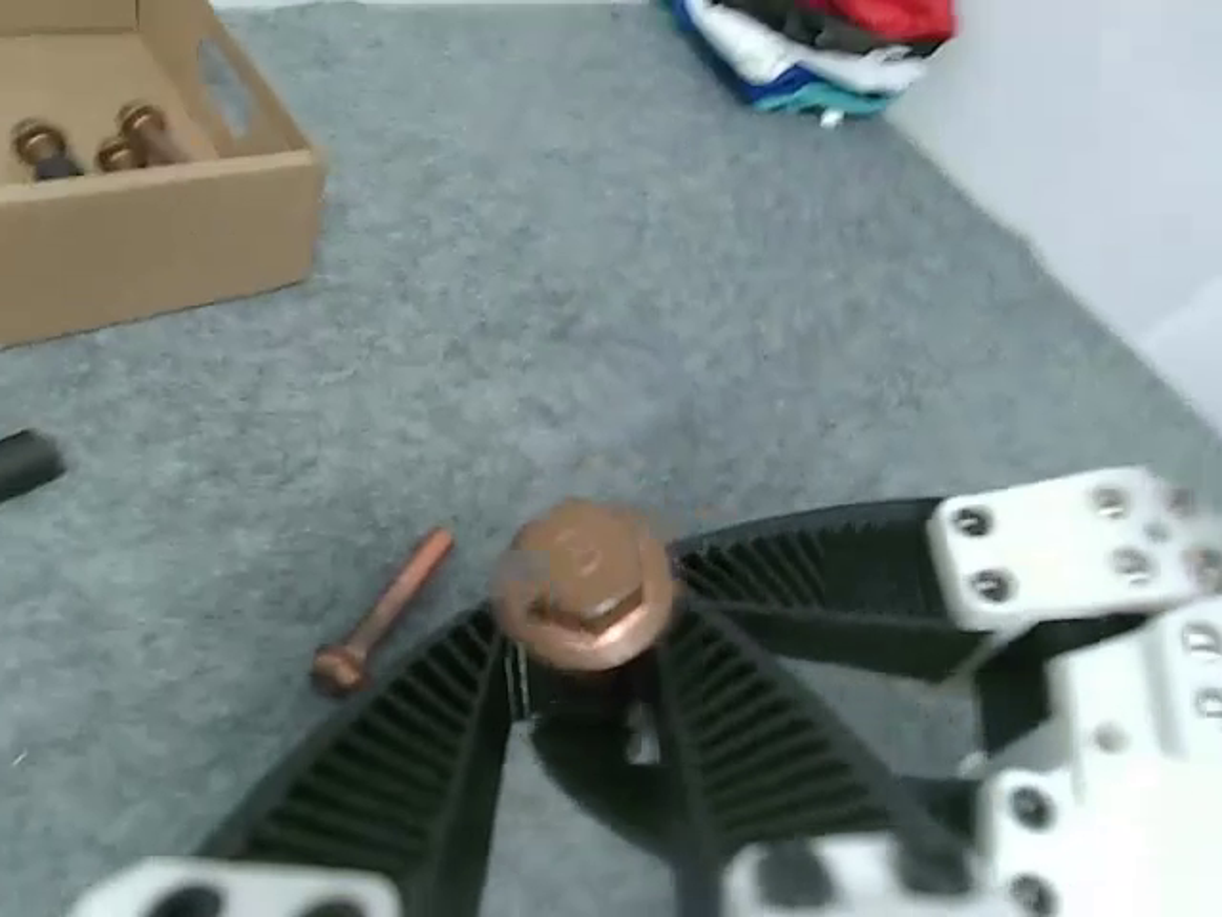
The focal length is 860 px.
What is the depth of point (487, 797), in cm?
10.2
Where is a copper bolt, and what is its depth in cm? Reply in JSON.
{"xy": [340, 660], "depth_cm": 27.6}
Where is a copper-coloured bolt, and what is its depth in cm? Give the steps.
Position in the image: (583, 577)
Endpoints: (501, 566), (673, 609)
Apparent size = sqrt((673 - 501)**2 + (609 - 566)**2) = 177 px
Real size ~ 2.4 cm
Depth = focal length * real size / apparent size = 860 * 2.4 / 177 = 11.7 cm
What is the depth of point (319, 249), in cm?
39.3
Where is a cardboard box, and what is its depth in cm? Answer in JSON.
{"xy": [100, 249], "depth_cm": 30.0}
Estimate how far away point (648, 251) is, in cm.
47.9
